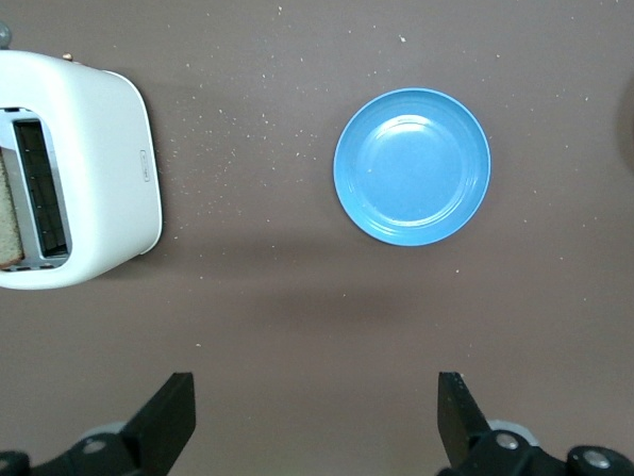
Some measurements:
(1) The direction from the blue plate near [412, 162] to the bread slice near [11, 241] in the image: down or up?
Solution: down
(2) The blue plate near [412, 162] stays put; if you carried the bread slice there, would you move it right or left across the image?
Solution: right
